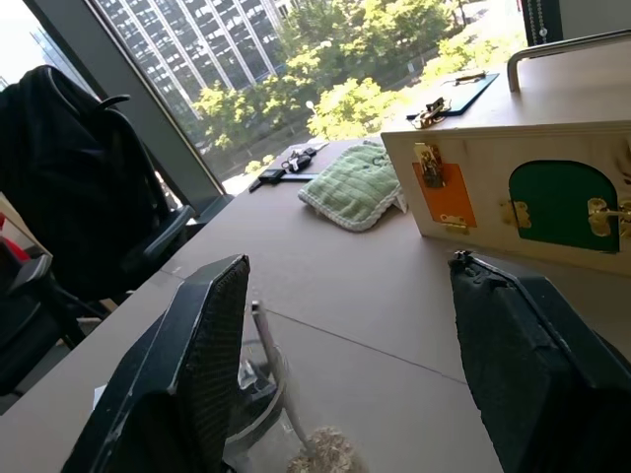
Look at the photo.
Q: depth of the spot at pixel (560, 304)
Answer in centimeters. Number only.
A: 6.8
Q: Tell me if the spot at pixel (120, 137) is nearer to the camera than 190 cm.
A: yes
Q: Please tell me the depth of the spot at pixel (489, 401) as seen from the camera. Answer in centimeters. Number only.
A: 7.9
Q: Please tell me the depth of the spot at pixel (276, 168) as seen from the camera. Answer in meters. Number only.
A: 0.743
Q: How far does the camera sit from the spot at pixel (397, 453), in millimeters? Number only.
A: 271
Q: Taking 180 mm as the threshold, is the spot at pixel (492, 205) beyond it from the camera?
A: yes
